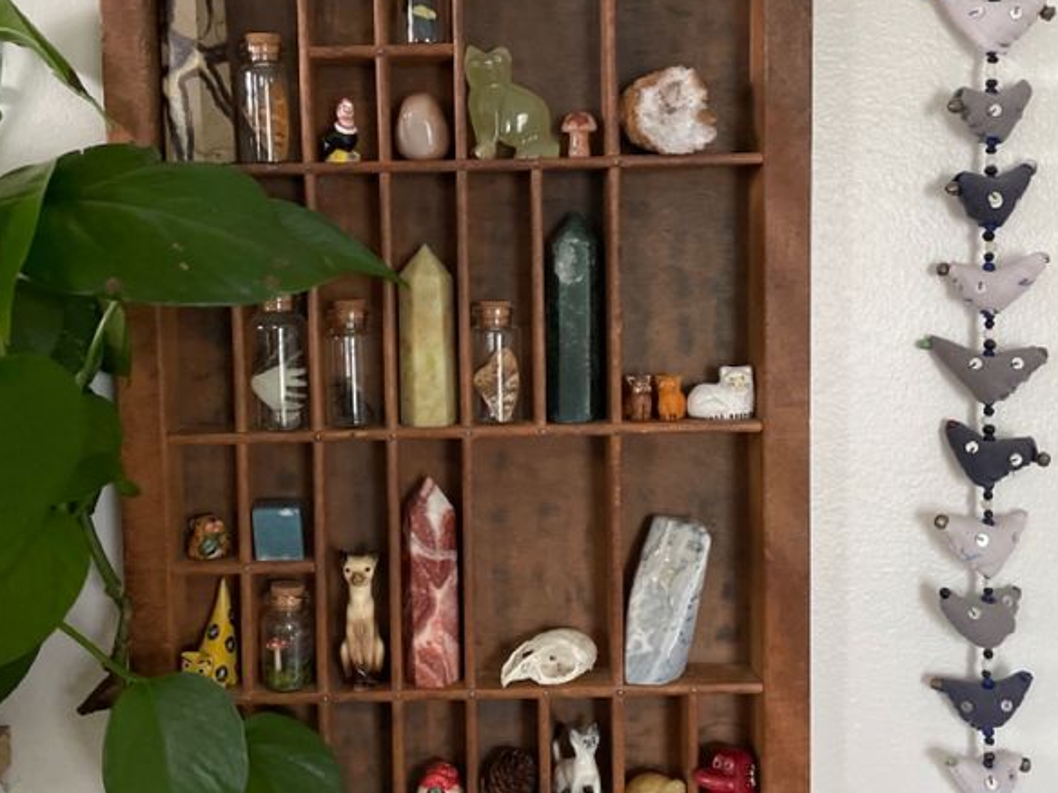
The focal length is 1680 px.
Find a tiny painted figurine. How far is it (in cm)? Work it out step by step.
Position in the image: (362, 623)
Edges: (360, 552), (363, 686)
Size in the image = √((363 - 360)² + (686 - 552)²) = 134 px
Real size ≈ 5.6 cm
Distance from the camera = focal length · real size / size in the image = 1680 · 5.6 / 134 = 70.2 cm
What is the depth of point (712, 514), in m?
0.72
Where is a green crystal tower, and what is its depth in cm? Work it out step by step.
Position in the image: (574, 322)
Edges: (572, 213), (576, 420)
Size in the image = √((576 - 572)² + (420 - 213)²) = 207 px
Real size ≈ 8.5 cm
Distance from the camera = focal length · real size / size in the image = 1680 · 8.5 / 207 = 69.0 cm
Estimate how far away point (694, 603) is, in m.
0.70
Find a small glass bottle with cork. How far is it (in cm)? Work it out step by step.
Position in the image: (349, 365)
Edges: (345, 298), (351, 427)
Size in the image = √((351 - 345)² + (427 - 298)²) = 129 px
Real size ≈ 5.4 cm
Distance from the camera = focal length · real size / size in the image = 1680 · 5.4 / 129 = 70.3 cm
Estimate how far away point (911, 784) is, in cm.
73.2
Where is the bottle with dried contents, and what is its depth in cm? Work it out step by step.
Position in the image: (278, 367)
Edges: (278, 298), (280, 432)
Size in the image = √((280 - 278)² + (432 - 298)²) = 134 px
Real size ≈ 5.5 cm
Distance from the camera = focal length · real size / size in the image = 1680 · 5.5 / 134 = 69.0 cm
